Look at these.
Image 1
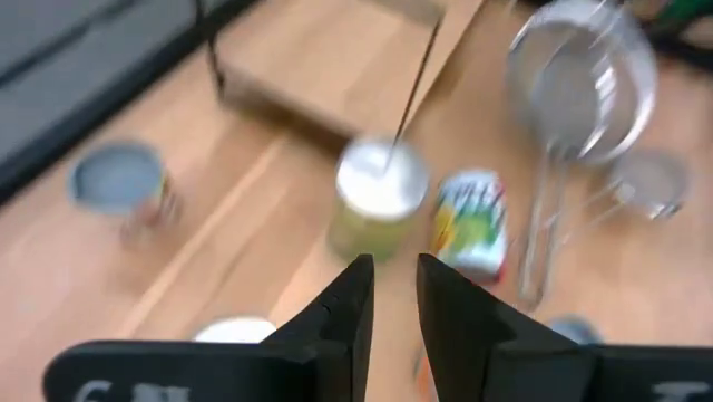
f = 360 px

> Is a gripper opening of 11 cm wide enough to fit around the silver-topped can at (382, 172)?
Yes
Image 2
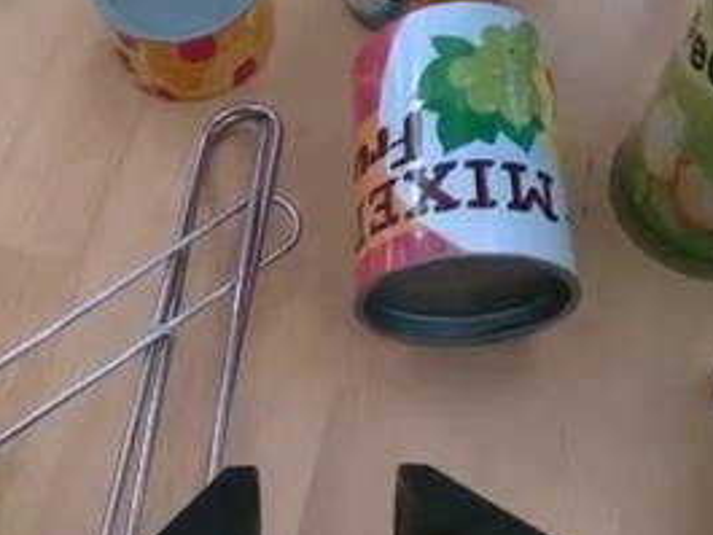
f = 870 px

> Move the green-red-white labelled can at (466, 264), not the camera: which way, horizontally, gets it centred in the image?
Left
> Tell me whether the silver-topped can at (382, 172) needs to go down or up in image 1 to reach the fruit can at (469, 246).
Down
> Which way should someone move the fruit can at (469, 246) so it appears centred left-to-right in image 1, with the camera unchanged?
Left
